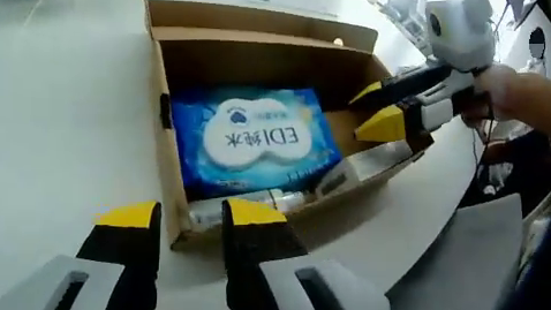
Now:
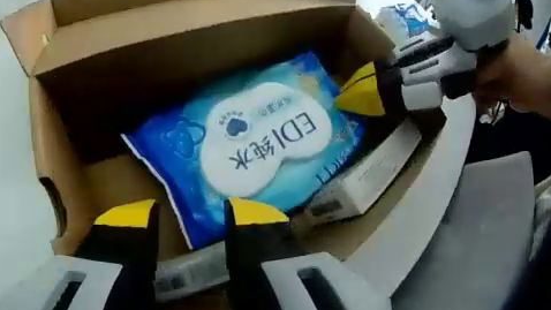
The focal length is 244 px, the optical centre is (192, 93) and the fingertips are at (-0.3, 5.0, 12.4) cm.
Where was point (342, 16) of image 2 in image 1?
[360, 63]
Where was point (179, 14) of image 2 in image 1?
[236, 35]
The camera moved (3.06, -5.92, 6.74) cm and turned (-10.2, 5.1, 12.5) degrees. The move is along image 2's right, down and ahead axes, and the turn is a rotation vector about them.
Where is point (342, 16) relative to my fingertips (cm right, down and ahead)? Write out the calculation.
Match in image 1: (360, 63)
Lens distortion: too large to triangulate
Depth by eye ≈ 20.5 cm
Right of the camera ≈ 15.3 cm
Down from the camera ≈ -7.8 cm
Offset = (right, down, depth) − fingertips = (15.3, -7.8, 20.5) − (-0.3, 5.0, 12.4) = (15.6, -12.8, 8.1) cm
Between the fingers? no
